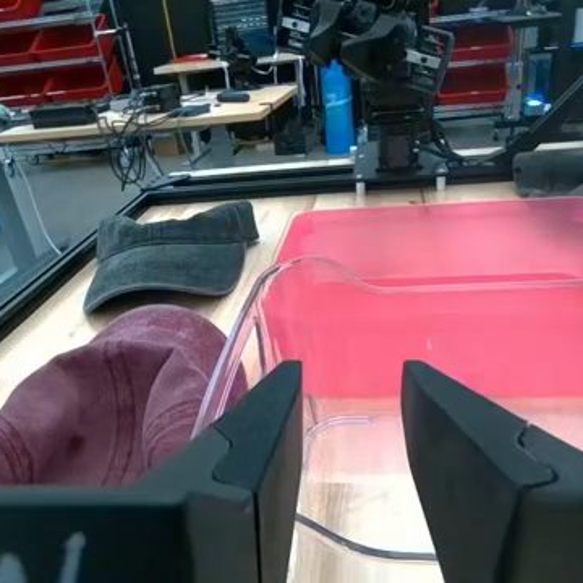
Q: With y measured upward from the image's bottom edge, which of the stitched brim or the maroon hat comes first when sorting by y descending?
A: the stitched brim
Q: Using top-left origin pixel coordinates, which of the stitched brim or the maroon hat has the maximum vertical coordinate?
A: the maroon hat
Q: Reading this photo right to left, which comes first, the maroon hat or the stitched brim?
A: the stitched brim
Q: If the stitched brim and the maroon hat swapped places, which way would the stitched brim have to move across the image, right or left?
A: left
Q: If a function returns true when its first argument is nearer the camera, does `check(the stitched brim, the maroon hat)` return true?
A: no
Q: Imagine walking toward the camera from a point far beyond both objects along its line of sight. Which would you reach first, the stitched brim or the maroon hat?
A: the stitched brim
